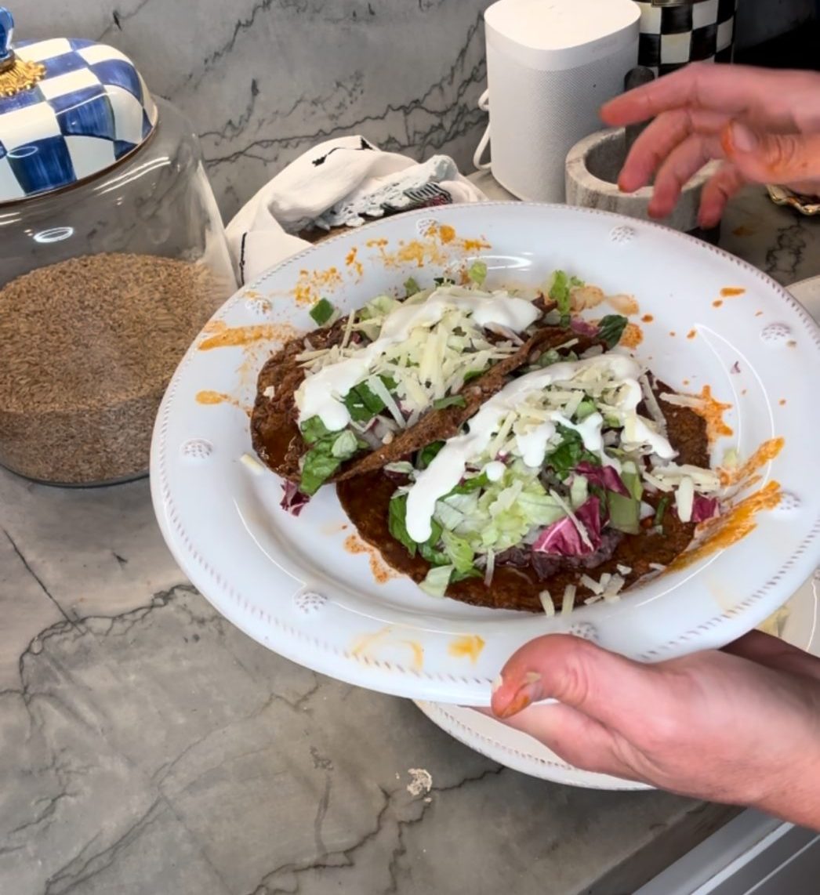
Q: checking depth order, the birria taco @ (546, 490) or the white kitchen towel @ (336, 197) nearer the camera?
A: birria taco
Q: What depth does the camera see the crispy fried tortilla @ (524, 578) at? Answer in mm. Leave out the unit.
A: 623
